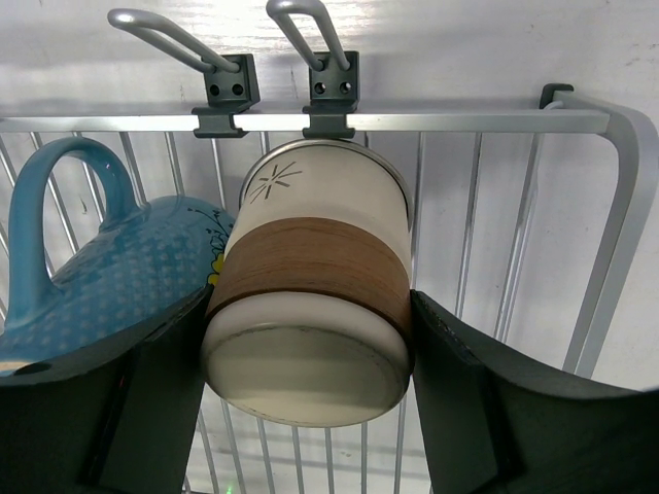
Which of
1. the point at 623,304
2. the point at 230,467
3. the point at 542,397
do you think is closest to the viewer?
the point at 542,397

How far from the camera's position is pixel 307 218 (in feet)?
0.413

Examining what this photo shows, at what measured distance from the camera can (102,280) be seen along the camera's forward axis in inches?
5.67

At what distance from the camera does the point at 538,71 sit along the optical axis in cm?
19.4

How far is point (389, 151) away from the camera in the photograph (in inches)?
8.76

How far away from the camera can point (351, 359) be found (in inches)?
4.25

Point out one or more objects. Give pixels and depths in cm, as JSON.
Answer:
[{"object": "rack", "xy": [619, 212], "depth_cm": 12.7}, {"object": "brown-banded cup", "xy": [308, 298], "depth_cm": 10.5}, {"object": "blue mug", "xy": [113, 278], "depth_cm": 14.5}]

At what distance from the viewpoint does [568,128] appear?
0.139 metres

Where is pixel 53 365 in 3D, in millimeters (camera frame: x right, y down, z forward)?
(-53, 23, 77)

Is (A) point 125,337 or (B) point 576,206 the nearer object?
(A) point 125,337

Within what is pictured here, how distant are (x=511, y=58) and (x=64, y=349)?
221 mm

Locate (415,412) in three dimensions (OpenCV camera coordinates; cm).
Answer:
(6.8, 12.6, 31.0)

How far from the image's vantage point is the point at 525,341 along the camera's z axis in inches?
10.48

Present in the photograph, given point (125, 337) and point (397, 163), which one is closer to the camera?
point (125, 337)

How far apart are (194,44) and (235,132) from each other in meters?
0.038

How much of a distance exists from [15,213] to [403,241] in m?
0.135

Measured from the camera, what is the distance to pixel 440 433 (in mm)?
106

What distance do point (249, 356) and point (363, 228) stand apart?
5.2 centimetres
